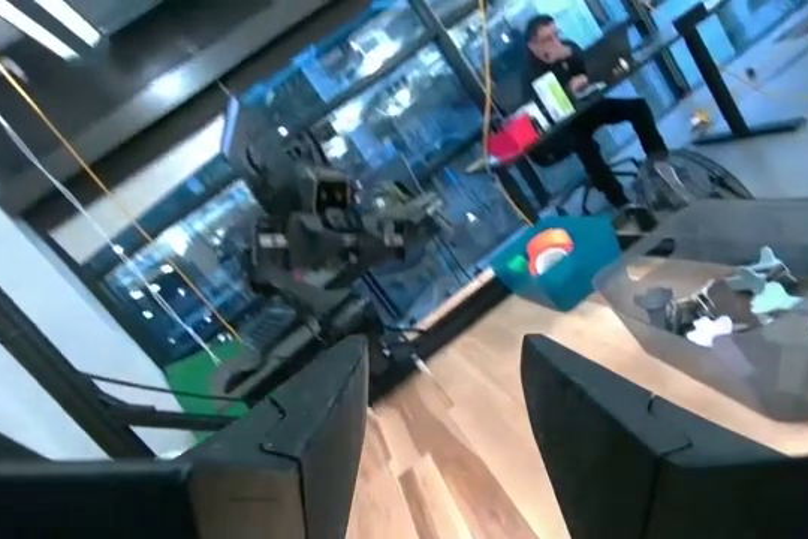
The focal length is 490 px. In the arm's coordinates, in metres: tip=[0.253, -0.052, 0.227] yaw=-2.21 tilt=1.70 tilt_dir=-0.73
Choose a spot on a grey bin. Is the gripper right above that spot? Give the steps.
Grey bin: pixel (777, 367)
Going straight down, the gripper lands: below the picture
Gap right in the picture ≈ 0.138 m
Gap up in the picture ≈ 0.191 m
Picture right, in the arm's axes = (cos(yaw), sin(yaw)) = (cos(-2.21), sin(-2.21)) = (-0.597, -0.803)
Picture up, in the arm's axes = (-sin(yaw), cos(yaw)) = (0.803, -0.597)
Move = gap right × picture right + gap up × picture up = 0.138 × (-0.597, -0.803) + 0.191 × (0.803, -0.597) = (0.071, -0.225) m
New position = tip + move = (0.253, -0.052) + (0.071, -0.225) = (0.324, -0.277) m
Length of the move = √(0.071² + (-0.225)²) = 0.236 m
Lined up (within 0.02 m)? 0.236 ≥ 0.02, so no
